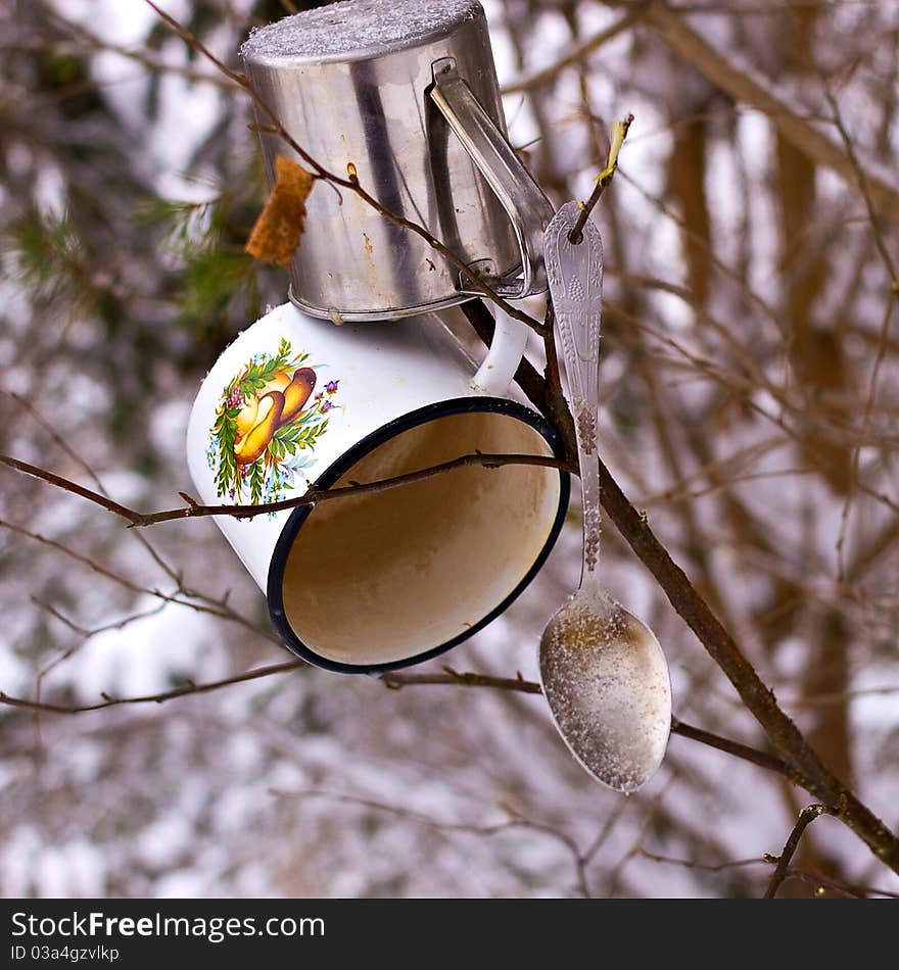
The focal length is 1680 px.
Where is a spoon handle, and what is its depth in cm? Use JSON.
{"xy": [580, 355], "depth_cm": 39.8}
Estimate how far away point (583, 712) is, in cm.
43.0
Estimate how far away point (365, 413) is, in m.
0.404
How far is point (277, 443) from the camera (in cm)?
41.3
